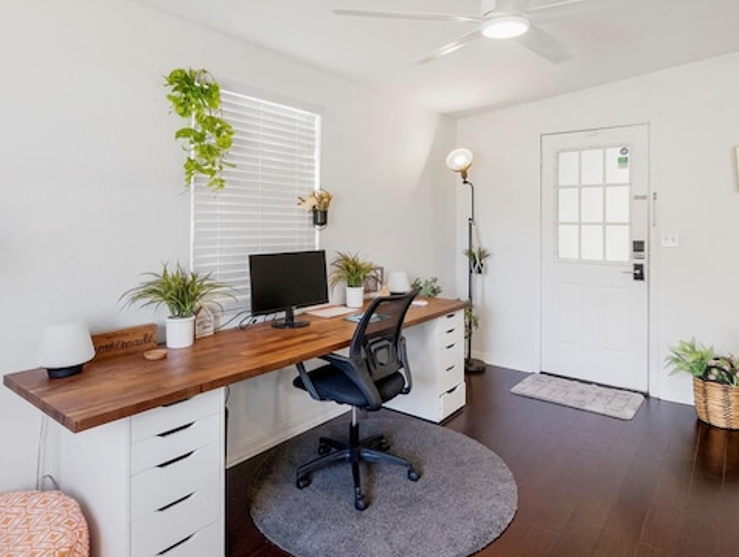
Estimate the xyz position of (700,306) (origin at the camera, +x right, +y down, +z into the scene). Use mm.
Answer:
(2441, 194, 3409)

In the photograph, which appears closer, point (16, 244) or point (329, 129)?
point (16, 244)

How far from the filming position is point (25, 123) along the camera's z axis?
1.81 meters

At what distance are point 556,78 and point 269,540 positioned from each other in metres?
3.55

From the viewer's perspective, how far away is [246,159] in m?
2.65

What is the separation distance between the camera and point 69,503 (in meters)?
1.66

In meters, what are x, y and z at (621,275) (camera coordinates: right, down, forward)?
(2.05, -0.04, 3.73)

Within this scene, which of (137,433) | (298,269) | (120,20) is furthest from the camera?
(298,269)

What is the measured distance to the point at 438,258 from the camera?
4391 millimetres

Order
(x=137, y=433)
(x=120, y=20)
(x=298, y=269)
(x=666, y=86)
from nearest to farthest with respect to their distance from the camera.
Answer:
(x=137, y=433)
(x=120, y=20)
(x=298, y=269)
(x=666, y=86)

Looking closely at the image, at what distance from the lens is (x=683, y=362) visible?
3.32 meters

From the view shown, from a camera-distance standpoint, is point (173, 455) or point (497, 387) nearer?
point (173, 455)

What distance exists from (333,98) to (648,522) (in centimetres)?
300

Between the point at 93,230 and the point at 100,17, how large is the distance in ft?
3.17

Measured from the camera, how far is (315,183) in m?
3.11

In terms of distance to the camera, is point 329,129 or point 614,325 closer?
point 329,129

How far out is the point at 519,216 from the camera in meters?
4.21

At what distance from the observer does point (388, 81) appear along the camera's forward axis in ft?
10.9

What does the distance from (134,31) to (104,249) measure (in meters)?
1.05

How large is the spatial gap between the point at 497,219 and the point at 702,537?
9.38 ft

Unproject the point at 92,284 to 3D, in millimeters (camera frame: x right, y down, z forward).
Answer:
(-1252, 22, 2050)

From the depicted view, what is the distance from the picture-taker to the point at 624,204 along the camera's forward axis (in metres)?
3.67

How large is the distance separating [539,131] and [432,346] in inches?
89.1
